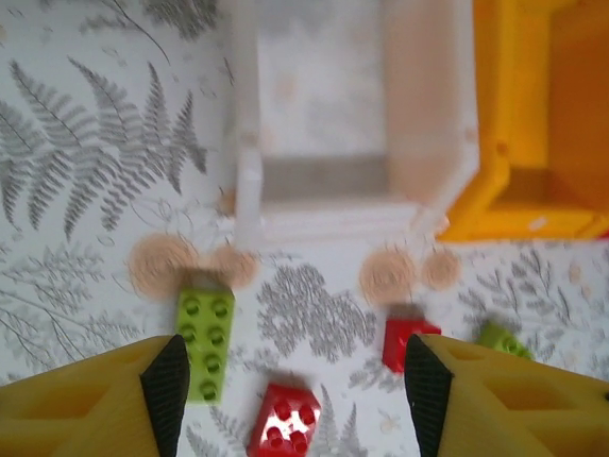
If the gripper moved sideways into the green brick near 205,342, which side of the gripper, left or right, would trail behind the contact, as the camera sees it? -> Right
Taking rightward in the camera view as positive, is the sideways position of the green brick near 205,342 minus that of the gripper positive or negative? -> Negative
